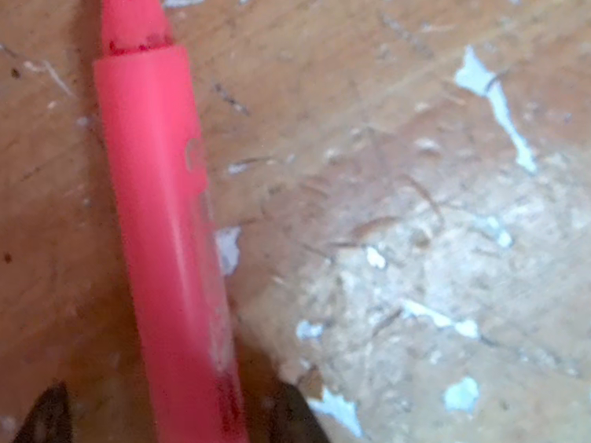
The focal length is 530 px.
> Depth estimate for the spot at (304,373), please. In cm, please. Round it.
11 cm.
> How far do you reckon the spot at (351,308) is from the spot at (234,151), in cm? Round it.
3 cm.
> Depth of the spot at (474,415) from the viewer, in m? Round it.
0.12 m.
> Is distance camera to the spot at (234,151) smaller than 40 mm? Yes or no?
No.
